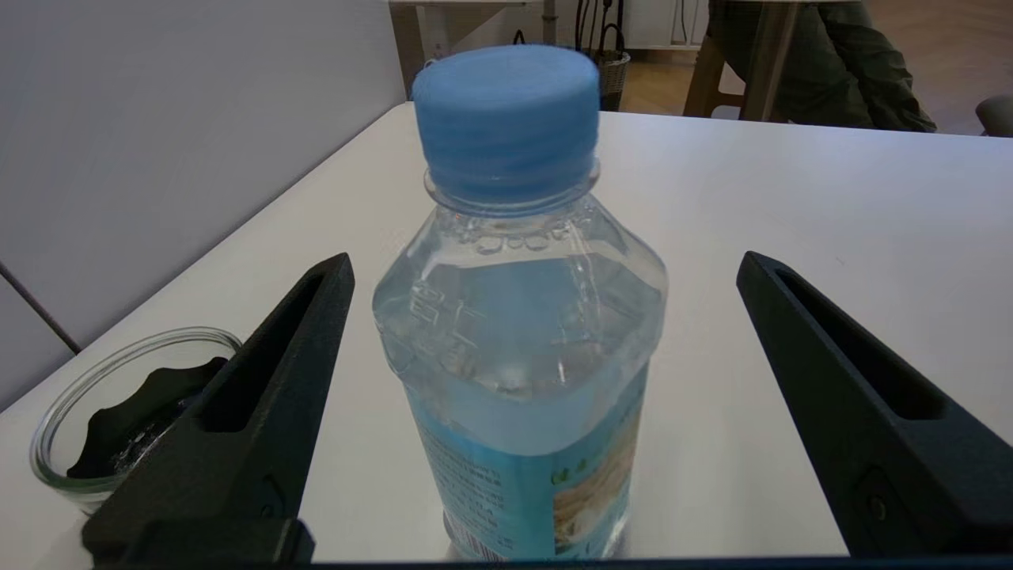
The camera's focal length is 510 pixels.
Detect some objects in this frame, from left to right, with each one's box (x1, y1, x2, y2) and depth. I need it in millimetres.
1. clear glass bowl: [29, 327, 241, 514], 188 mm
2. plastic water bottle: [373, 46, 667, 560], 95 mm
3. wooden stool: [683, 35, 745, 118], 1990 mm

